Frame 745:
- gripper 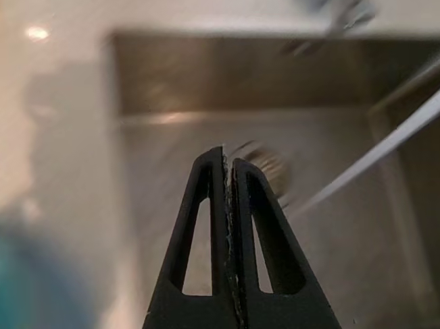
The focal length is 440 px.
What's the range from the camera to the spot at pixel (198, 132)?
68.7cm
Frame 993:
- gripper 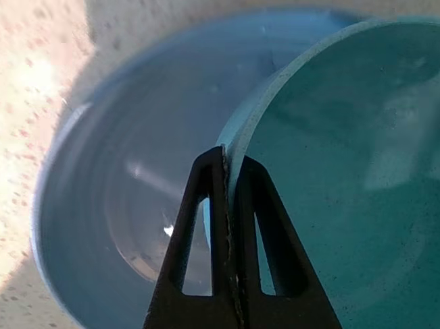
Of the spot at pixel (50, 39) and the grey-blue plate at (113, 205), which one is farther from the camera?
the grey-blue plate at (113, 205)
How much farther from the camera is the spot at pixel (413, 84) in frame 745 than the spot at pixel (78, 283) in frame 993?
53.3cm
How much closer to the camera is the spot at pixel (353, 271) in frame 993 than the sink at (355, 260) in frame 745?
53.1cm
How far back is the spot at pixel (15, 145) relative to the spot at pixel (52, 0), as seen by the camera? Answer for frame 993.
2.4cm
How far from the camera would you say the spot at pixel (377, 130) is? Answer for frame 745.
79.7cm
